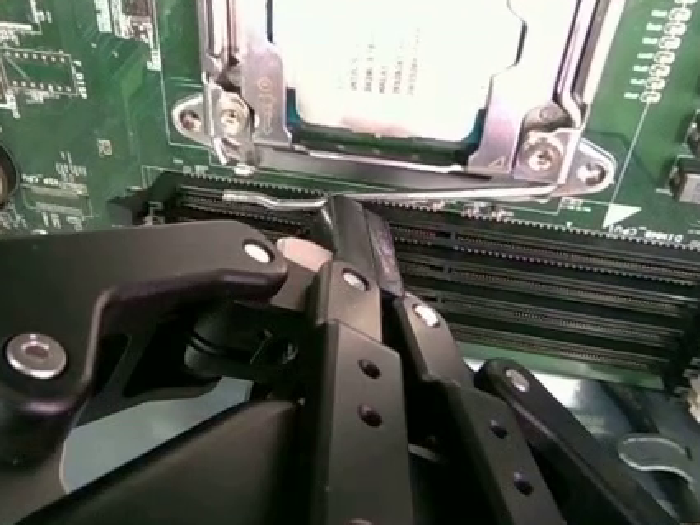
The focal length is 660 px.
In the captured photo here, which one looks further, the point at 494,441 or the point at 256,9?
the point at 256,9

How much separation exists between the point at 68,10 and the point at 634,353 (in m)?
0.165

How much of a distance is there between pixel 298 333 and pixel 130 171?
0.085 m

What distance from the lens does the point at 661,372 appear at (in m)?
0.176

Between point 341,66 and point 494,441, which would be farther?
point 341,66

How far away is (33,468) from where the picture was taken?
71mm

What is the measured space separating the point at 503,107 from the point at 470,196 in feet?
0.086

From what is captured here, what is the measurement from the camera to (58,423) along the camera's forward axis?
6.9cm

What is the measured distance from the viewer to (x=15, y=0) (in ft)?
0.492

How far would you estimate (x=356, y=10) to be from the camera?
5.15 inches

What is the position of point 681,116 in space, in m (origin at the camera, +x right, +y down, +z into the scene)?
(0.069, -0.030, 0.141)

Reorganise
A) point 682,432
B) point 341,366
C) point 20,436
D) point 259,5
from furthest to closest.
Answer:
point 682,432
point 259,5
point 341,366
point 20,436

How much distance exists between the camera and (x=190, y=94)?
0.157 m

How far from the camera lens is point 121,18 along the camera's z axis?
0.486 feet

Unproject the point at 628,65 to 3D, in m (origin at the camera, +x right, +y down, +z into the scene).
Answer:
(0.056, -0.040, 0.136)

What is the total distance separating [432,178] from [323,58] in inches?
1.52

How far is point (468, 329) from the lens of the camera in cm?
18.3
